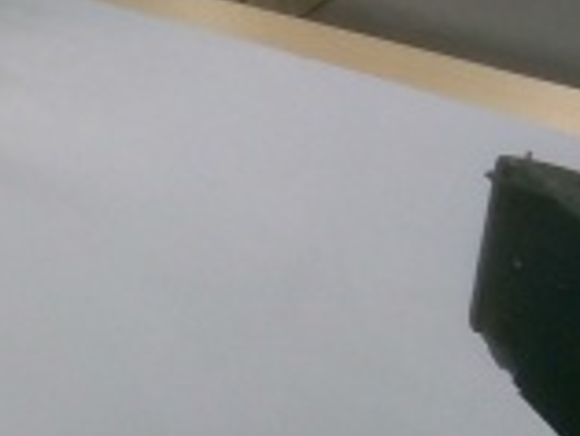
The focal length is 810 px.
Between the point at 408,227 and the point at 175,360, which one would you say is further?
the point at 408,227

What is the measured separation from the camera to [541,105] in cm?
47.9

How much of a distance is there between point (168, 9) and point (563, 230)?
1.664ft

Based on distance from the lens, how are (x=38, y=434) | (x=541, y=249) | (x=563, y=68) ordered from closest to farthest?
1. (x=541, y=249)
2. (x=38, y=434)
3. (x=563, y=68)

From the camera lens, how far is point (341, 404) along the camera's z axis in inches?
10.90

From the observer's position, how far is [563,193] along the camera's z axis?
0.315 ft

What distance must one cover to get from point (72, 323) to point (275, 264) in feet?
0.278

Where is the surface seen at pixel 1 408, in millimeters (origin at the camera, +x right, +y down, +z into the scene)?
(-94, 63, 256)

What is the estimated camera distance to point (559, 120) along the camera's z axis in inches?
18.51

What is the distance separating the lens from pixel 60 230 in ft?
1.088

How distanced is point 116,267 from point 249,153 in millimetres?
104

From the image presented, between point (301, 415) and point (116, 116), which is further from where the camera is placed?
point (116, 116)

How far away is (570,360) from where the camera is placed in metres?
0.095

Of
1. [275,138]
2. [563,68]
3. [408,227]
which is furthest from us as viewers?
[563,68]

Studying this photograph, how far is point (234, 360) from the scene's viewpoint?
0.939 feet

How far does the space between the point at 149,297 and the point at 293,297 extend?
0.178 feet

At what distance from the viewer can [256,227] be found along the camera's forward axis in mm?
348

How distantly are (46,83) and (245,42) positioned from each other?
0.415ft

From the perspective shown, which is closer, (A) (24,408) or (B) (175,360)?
(A) (24,408)

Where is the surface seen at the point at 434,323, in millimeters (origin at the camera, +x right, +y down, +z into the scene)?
(49, 37, 312)

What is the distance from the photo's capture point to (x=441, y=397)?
0.285 meters

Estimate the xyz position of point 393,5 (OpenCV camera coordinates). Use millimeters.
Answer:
(271, -581, 2268)

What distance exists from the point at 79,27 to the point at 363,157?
21.5 cm
